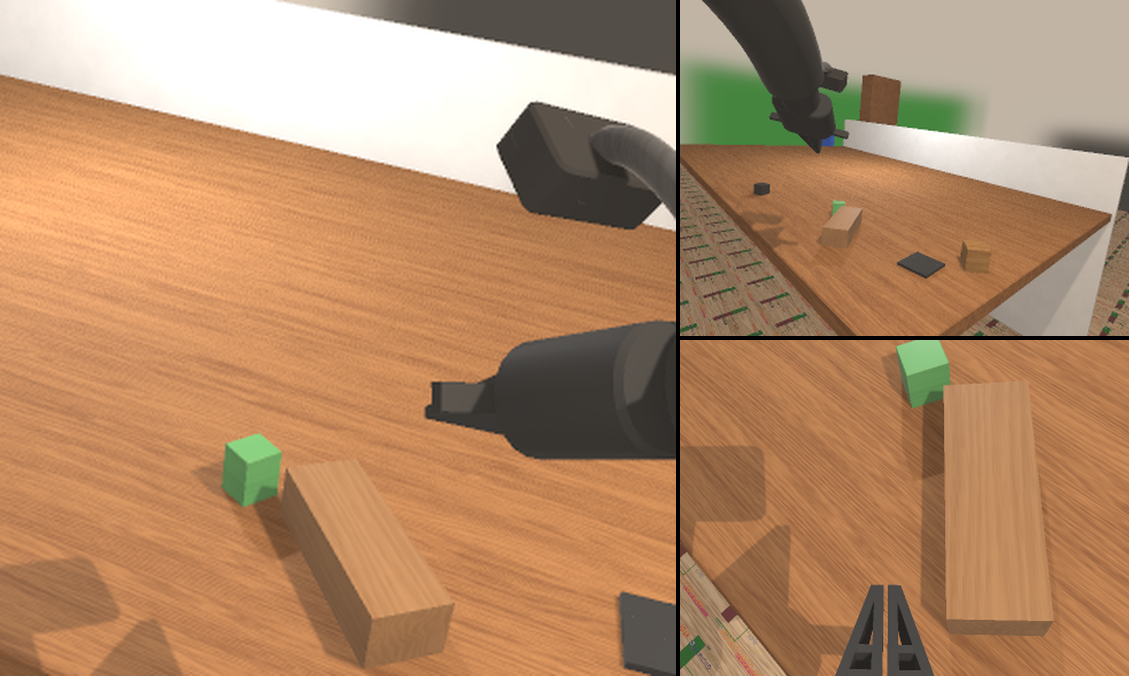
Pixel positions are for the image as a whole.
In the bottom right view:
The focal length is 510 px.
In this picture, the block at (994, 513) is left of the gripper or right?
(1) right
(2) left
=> 1
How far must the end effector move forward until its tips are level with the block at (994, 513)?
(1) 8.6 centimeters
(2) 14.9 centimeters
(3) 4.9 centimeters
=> 2
